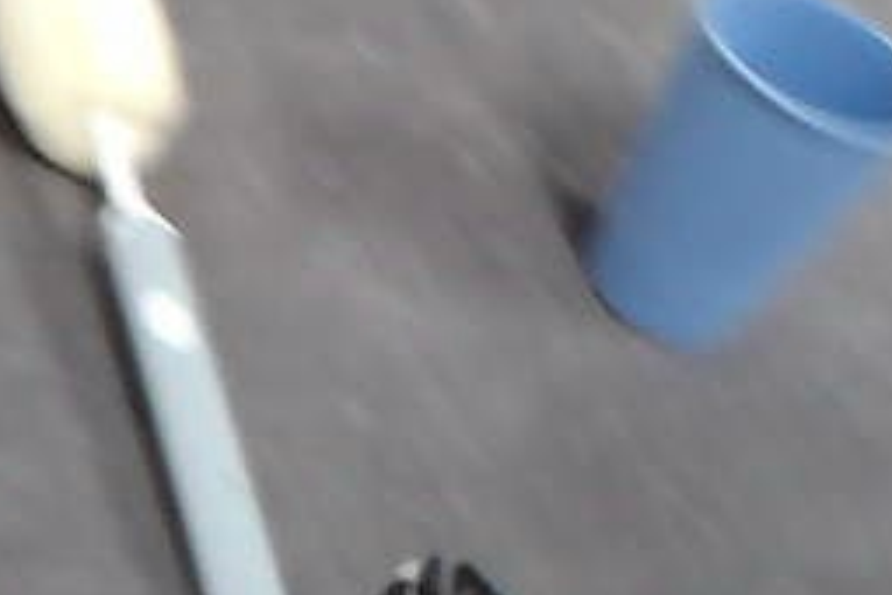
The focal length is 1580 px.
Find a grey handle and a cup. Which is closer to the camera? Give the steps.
Grey handle: at (239, 575), depth ≈ 38.6 cm
Cup: at (718, 201), depth ≈ 49.7 cm
Comparison: 38.6 < 49.7
Closer: grey handle
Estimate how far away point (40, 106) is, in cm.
47.5
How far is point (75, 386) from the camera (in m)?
0.43
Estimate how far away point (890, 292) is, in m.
0.62
